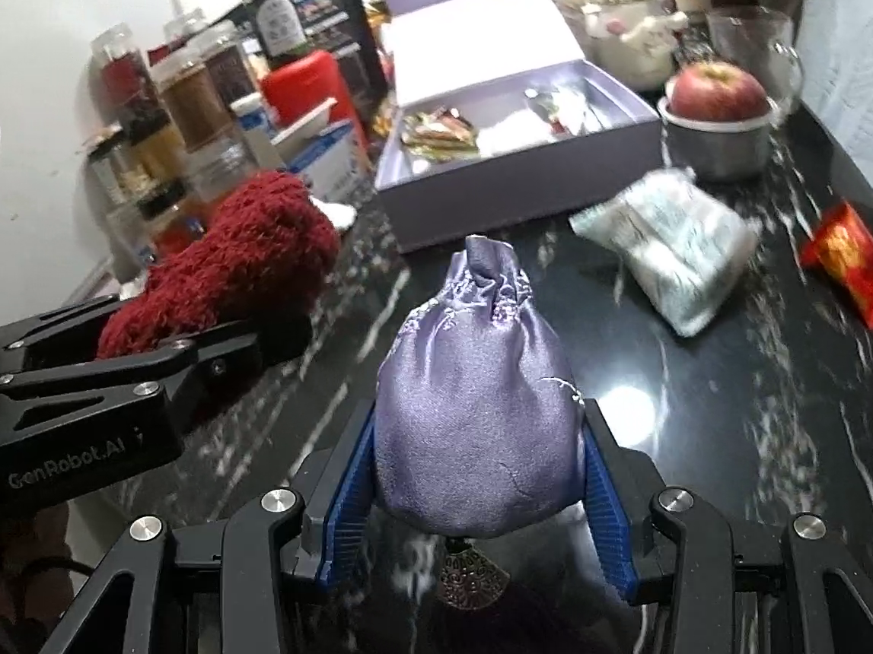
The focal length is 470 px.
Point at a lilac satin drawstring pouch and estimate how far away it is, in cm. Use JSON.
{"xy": [476, 426], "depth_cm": 9.8}
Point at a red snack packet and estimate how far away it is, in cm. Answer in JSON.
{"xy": [865, 265], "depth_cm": 19.0}
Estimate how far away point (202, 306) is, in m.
0.126
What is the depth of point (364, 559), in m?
0.181
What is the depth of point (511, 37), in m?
0.525
